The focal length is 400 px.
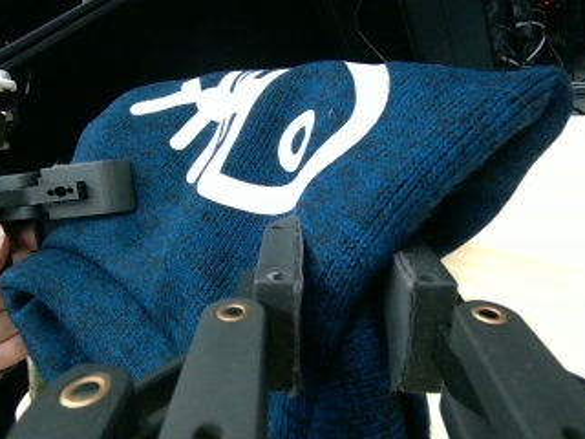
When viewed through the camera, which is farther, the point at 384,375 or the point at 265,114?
the point at 265,114

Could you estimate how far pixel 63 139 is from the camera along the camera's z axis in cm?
94.6

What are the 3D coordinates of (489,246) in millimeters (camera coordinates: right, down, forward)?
(167, 23, 334)

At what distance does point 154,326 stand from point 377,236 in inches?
3.59

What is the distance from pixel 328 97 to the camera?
0.374ft

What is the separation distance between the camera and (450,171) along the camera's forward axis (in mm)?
78

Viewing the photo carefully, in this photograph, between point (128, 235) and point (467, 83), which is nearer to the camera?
point (467, 83)

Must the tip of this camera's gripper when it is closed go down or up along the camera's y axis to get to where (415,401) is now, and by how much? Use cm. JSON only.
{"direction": "down", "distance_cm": 3.4}

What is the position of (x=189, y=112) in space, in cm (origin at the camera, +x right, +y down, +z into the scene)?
(-4.5, -4.7, 17.4)

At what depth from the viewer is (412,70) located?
98mm

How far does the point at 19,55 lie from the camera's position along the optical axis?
32.10 inches

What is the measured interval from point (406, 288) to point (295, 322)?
2.1 cm

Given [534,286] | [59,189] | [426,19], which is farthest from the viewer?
[426,19]

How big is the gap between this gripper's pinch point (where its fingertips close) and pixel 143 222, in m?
0.097

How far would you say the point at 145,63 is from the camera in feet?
3.376

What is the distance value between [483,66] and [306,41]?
1.910ft

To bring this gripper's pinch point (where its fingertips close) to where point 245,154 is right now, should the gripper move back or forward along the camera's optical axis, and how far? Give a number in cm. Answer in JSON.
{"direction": "forward", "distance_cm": 1.9}

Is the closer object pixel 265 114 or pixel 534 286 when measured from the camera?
pixel 265 114

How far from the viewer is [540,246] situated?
310 millimetres

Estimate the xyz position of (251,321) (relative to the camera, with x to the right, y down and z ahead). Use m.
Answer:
(-0.006, 0.016, 0.062)

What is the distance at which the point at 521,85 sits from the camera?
0.265 ft

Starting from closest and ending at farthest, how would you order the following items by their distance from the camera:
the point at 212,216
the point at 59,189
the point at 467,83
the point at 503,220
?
the point at 467,83 < the point at 212,216 < the point at 59,189 < the point at 503,220

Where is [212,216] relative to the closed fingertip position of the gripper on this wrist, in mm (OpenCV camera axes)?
(-35, -7, 11)

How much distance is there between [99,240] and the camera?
178mm

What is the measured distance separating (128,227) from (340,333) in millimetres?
127

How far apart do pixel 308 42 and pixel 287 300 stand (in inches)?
56.02

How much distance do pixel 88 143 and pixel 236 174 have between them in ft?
0.363
